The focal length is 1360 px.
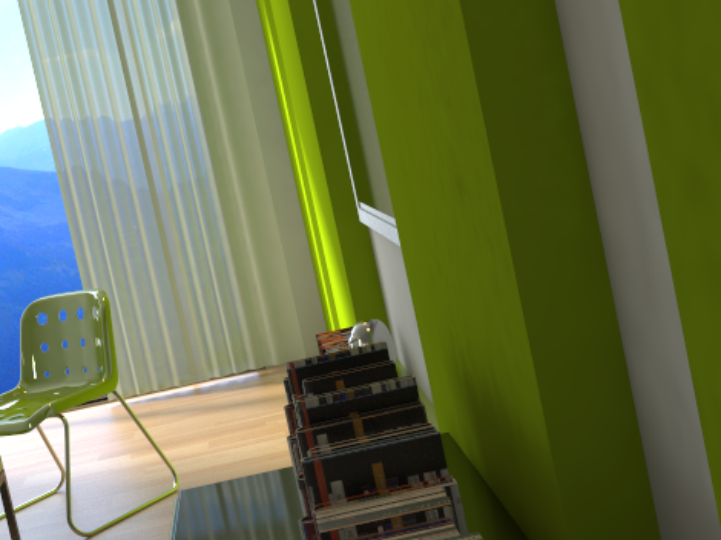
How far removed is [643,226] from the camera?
4.47 ft

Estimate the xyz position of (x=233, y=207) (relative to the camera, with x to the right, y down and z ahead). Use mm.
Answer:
(-633, -310, 6760)

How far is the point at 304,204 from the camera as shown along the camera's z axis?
6350 mm

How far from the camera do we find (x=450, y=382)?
233 cm

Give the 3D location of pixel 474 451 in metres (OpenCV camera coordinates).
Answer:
(0.18, 0.29, 2.21)

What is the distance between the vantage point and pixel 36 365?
498cm

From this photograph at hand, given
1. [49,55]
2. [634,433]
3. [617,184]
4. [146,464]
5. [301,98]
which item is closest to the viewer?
[617,184]

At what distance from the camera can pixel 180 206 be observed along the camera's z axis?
6706 millimetres

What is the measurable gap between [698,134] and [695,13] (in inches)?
3.1

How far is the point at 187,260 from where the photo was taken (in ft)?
22.2

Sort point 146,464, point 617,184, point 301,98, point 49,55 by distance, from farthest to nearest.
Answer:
point 49,55 → point 146,464 → point 301,98 → point 617,184

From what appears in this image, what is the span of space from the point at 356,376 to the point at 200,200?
4.71m

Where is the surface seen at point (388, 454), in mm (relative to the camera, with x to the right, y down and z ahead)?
(31, 209, 1551)

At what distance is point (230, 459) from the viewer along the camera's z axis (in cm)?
514

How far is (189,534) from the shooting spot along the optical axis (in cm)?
217

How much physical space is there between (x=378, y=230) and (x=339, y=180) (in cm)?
67

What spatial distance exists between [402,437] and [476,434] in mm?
595

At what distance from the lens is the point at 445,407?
2.47 meters

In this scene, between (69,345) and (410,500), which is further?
(69,345)

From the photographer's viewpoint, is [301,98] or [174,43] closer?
[301,98]

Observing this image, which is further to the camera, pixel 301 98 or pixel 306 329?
pixel 306 329

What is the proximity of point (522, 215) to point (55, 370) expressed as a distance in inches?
146

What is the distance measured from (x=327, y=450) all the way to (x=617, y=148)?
1.86 ft
